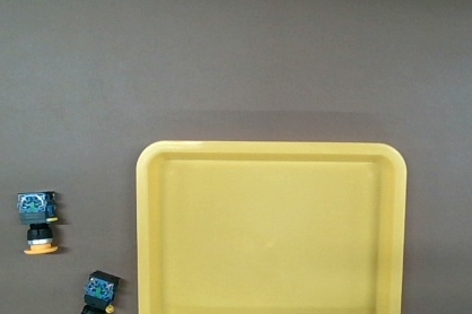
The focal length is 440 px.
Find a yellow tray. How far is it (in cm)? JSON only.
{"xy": [269, 148], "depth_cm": 54.1}
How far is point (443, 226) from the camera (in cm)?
57.2
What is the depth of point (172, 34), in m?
0.551
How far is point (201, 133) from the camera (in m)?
0.562
